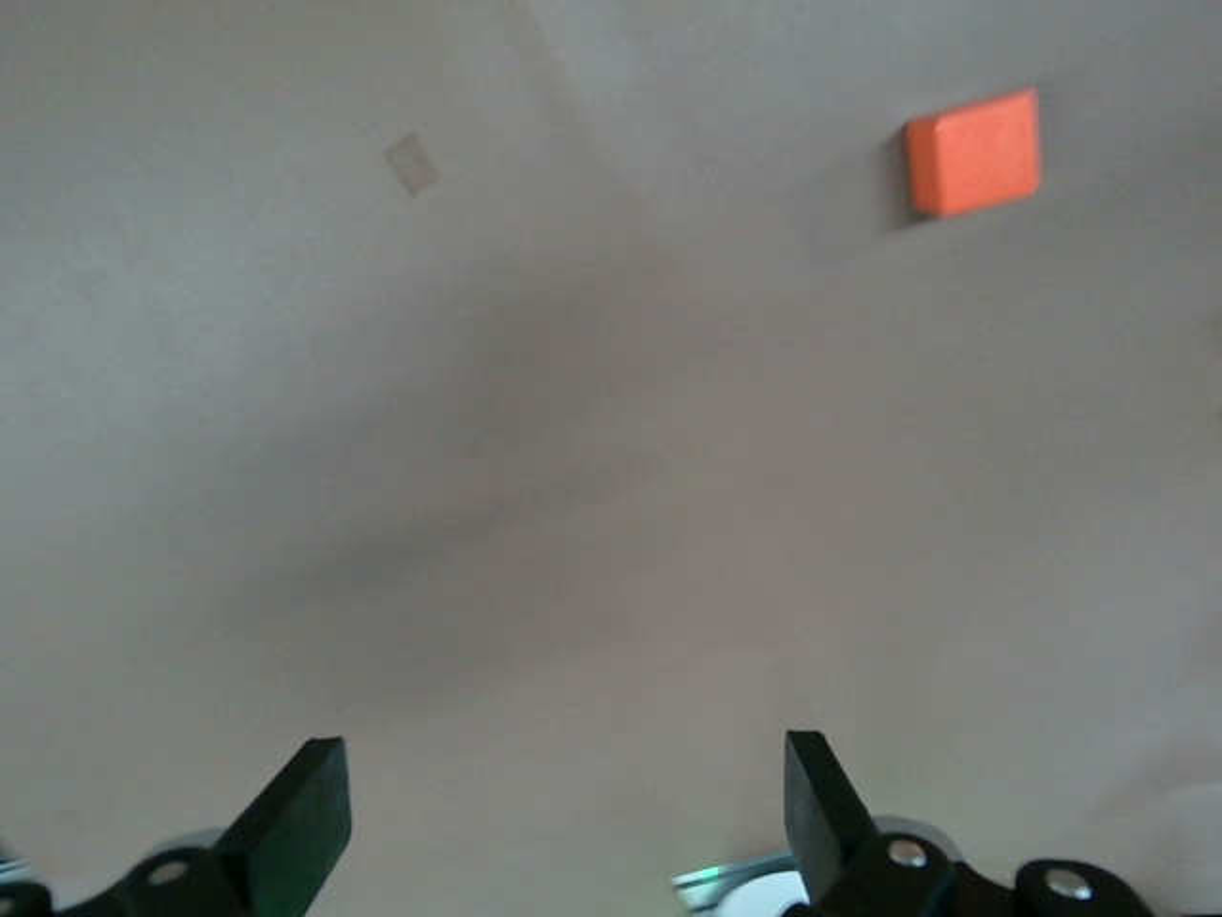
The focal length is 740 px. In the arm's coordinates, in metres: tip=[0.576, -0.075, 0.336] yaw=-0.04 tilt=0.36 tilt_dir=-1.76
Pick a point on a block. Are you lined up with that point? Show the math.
Block: pixel (974, 153)
Spot straight below the gripper: (627, 333)
Error right in the picture ≈ 0.181 m
Error up in the picture ≈ 0.105 m
Picture right, in the arm's axes = (cos(yaw), sin(yaw)) = (cos(-0.04), sin(-0.04)) = (0.999, -0.040)
Picture up, in the arm's axes = (-sin(yaw), cos(yaw)) = (0.040, 0.999)
Move = error right × picture right + error up × picture up = 0.181 × (0.999, -0.040) + 0.105 × (0.040, 0.999) = (0.185, 0.098) m
Target = tip + move = (0.576, -0.075) + (0.185, 0.098) = (0.761, 0.023) m
Length of the move = √(0.185² + 0.098²) = 0.209 m
Lined up (within 0.02 m)? 0.209 ≥ 0.02, so no
